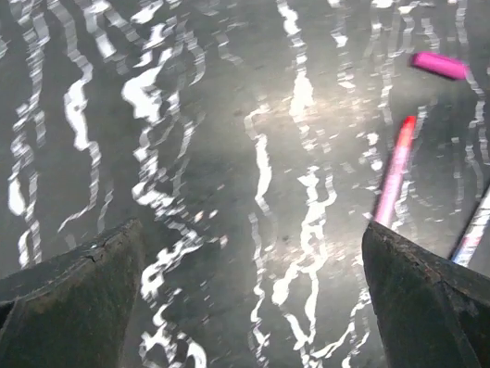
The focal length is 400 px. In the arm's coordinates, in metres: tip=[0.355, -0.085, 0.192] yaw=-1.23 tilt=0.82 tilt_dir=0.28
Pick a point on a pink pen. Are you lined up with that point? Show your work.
Pink pen: pixel (395, 169)
Going straight down, the gripper lands at: (241, 187)
Offset right in the picture ~ 0.126 m
Offset up in the picture ~ 0.015 m
Picture right, in the arm's axes = (cos(yaw), sin(yaw)) = (cos(-1.23), sin(-1.23)) = (0.334, -0.942)
Picture up, in the arm's axes = (-sin(yaw), cos(yaw)) = (0.942, 0.334)
Move = offset right * picture right + offset up * picture up = 0.126 * (0.334, -0.942) + 0.015 * (0.942, 0.334) = (0.056, -0.114) m
Target = tip + move = (0.355, -0.085) + (0.056, -0.114) = (0.411, -0.199) m
Distance to move = sqrt(0.056**2 + (-0.114)**2) = 0.127 m
Lined up (within 0.02 m)? 0.127 >= 0.02, so no
